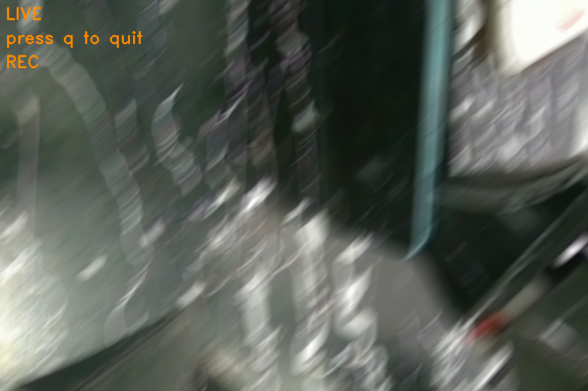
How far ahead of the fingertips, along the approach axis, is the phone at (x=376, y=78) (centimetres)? 13.0 cm
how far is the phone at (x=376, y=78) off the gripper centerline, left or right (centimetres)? 0.9 cm right
